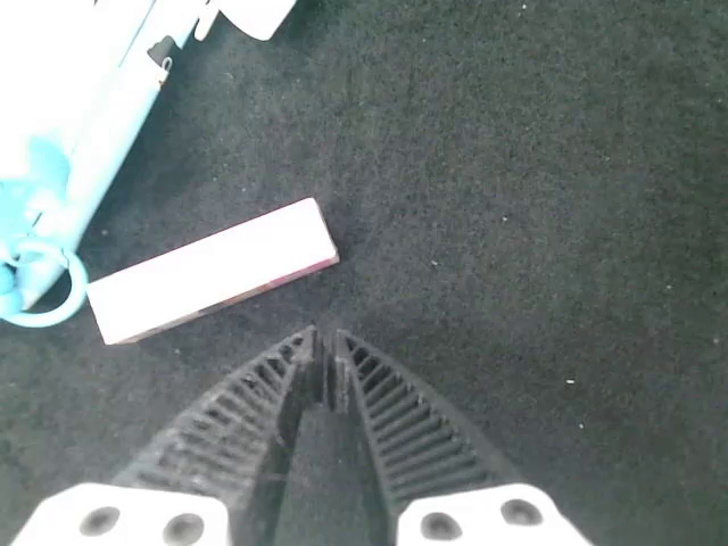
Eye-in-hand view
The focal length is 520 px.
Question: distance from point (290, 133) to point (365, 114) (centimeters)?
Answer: 2.6 cm

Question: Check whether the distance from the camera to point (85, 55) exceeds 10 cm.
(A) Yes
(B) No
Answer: (A)

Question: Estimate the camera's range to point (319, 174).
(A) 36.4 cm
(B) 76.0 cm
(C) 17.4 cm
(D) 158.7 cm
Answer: (C)

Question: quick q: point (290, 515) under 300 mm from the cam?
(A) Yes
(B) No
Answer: (A)

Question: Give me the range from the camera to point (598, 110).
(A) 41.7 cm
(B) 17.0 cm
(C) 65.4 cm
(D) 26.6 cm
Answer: (B)

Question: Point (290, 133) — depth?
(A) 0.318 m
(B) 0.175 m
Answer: (B)

